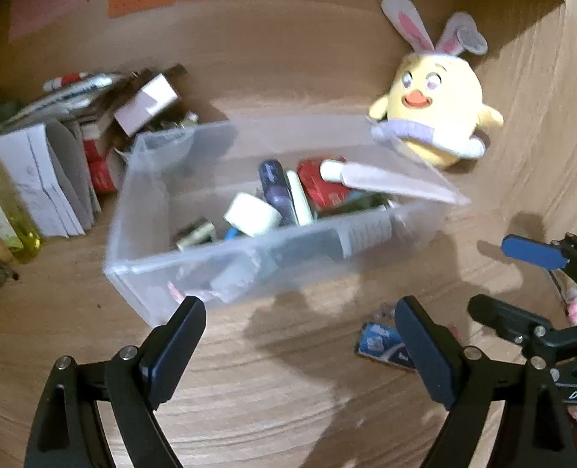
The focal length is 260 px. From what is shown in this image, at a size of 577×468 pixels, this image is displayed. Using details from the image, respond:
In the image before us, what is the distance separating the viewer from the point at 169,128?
0.261 metres

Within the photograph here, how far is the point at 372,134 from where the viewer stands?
0.915ft

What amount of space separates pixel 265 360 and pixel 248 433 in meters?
0.054

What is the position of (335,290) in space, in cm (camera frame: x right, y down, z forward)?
(3.8, 4.5, 20.3)

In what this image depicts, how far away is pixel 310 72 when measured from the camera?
0.327 metres

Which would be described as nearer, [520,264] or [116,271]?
[116,271]

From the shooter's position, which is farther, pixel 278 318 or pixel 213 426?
pixel 278 318

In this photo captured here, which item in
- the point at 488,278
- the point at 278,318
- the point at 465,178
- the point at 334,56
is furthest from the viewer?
the point at 465,178

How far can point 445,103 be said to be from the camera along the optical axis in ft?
0.849

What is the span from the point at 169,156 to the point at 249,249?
0.545 feet

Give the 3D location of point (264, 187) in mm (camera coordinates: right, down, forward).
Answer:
(-24, -47, 257)

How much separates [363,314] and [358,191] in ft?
0.365

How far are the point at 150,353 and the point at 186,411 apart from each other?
0.100 metres

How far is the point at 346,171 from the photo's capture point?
228 mm

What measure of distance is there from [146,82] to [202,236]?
0.193m

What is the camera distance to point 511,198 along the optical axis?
0.283m

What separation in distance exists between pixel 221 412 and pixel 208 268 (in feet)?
0.310

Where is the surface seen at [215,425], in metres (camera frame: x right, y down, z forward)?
(-0.047, 0.120, 0.127)

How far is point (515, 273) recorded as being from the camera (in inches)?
8.54

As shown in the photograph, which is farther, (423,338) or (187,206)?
(187,206)

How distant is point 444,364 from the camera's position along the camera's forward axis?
61 mm

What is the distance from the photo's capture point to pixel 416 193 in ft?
0.570

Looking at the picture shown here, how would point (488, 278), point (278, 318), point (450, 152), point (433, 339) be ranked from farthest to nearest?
point (450, 152) → point (488, 278) → point (278, 318) → point (433, 339)
